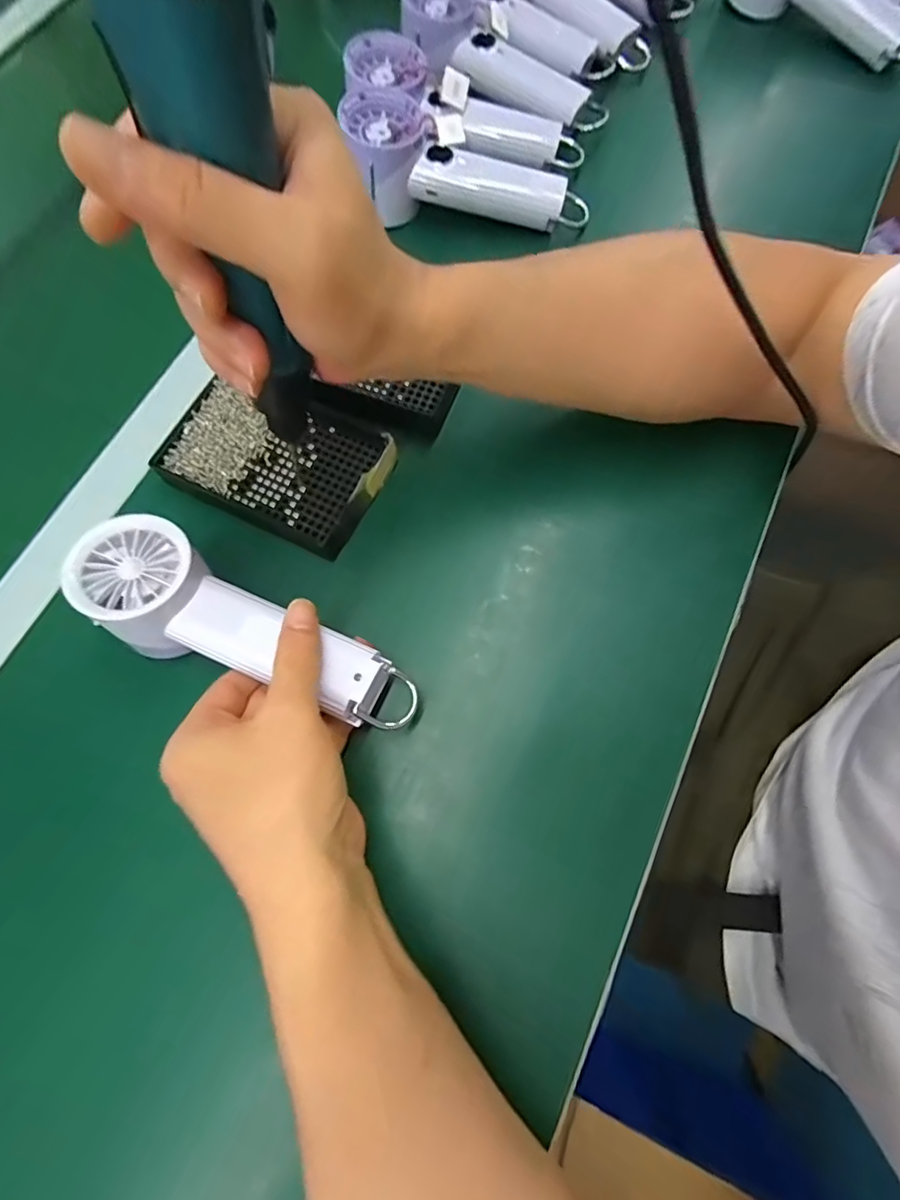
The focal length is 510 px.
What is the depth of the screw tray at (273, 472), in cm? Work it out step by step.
Opposite edges: (186, 413), (372, 504)
True size ≈ 13.9 cm
Size in the image = √((372 - 186)² + (504 - 413)²) = 207 px
Distance from the camera = focal length · true size / size in the image = 510 · 13.9 / 207 = 34.2 cm
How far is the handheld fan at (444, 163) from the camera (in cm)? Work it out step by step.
Opposite edges: (343, 97), (584, 227)
True size ≈ 21.7 cm
Size in the image = √((584 - 343)² + (227 - 97)²) = 274 px
Distance from the camera = focal length · true size / size in the image = 510 · 21.7 / 274 = 40.4 cm
